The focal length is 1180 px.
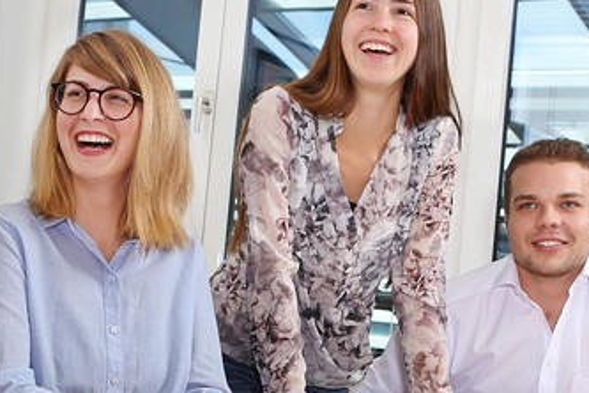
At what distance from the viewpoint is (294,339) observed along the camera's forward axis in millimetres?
2209

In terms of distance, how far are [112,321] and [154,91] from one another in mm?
395

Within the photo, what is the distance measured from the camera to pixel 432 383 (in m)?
2.30

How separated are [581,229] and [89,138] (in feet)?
3.86

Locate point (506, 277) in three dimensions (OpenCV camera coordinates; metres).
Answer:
(0.47, 0.18, 2.64)

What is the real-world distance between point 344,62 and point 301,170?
276 millimetres

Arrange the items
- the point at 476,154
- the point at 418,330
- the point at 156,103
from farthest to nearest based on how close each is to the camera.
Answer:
the point at 476,154 > the point at 418,330 > the point at 156,103

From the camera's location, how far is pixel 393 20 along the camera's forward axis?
2424 mm

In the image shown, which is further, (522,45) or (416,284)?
(522,45)

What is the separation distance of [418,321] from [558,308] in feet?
1.33

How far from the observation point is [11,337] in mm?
1713

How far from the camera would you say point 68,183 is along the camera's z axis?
1936mm

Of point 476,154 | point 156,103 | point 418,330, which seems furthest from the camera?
point 476,154

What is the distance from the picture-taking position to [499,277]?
2.65 metres

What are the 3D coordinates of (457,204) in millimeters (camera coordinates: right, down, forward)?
(509, 25, 3702)

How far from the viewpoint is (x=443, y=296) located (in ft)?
7.84

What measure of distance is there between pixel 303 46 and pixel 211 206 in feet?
2.09

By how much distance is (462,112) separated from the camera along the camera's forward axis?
373cm

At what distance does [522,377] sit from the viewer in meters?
2.53

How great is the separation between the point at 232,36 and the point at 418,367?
6.82 ft

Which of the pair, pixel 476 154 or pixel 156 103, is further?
pixel 476 154

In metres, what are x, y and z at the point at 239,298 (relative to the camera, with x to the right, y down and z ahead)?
(-0.11, 0.20, 2.33)

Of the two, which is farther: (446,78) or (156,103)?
(446,78)
